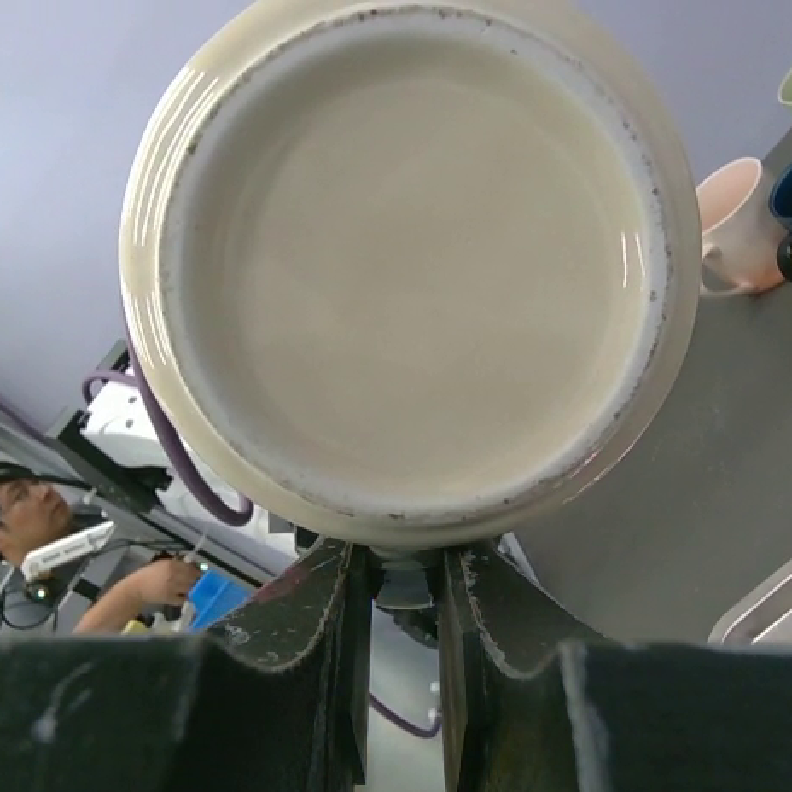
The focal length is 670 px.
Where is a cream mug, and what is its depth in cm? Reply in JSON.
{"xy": [741, 231], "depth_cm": 55.6}
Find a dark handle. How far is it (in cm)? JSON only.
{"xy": [787, 251], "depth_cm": 48.6}
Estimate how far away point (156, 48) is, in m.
0.65
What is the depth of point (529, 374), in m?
0.10
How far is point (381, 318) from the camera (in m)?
0.10
